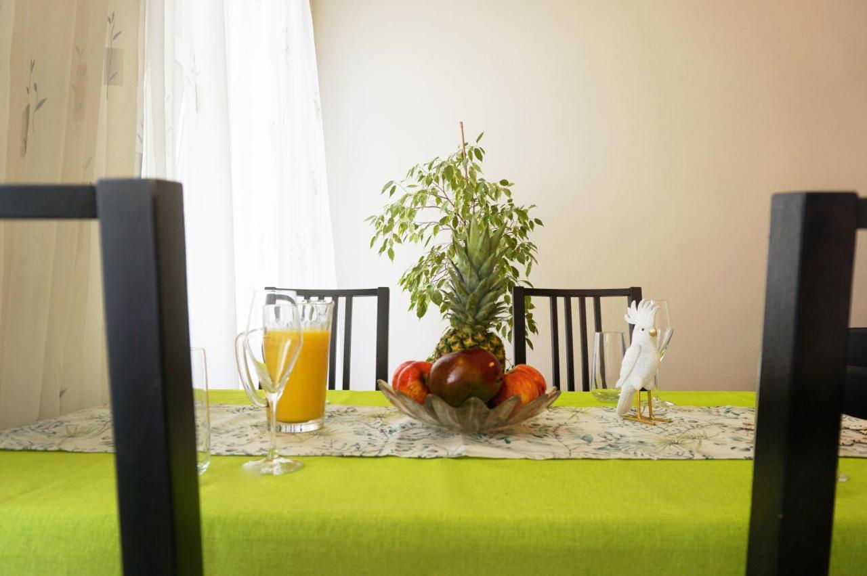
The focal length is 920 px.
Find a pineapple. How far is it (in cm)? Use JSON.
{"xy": [474, 294], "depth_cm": 148.9}
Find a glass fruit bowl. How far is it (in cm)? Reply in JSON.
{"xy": [469, 411], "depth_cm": 122.0}
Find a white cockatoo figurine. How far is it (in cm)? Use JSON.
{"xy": [640, 363], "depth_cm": 131.0}
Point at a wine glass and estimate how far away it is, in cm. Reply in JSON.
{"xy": [269, 365], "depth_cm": 109.8}
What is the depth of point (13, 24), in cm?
146.6
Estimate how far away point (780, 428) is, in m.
0.778
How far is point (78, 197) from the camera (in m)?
0.767
